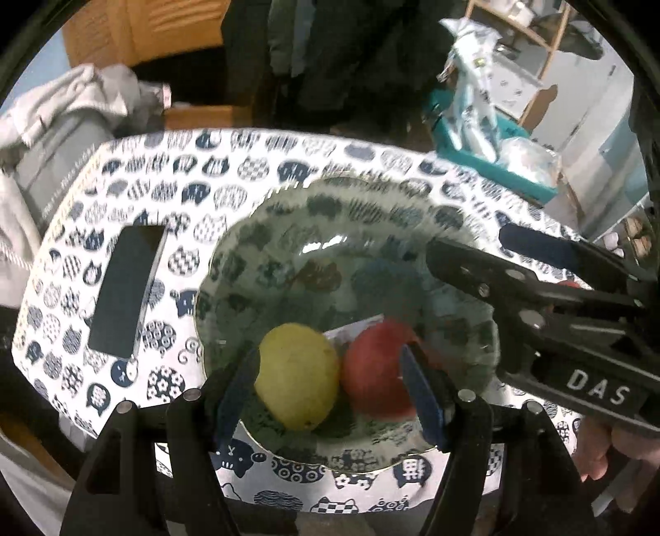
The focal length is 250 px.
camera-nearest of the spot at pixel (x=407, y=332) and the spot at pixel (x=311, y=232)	the spot at pixel (x=407, y=332)
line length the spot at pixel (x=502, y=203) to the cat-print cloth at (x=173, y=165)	48 cm
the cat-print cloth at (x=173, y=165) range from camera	28 cm
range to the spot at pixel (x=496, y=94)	46 cm
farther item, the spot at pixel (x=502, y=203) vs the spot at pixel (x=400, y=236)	the spot at pixel (x=502, y=203)
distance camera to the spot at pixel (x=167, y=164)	28 cm
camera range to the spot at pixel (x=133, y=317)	20 cm
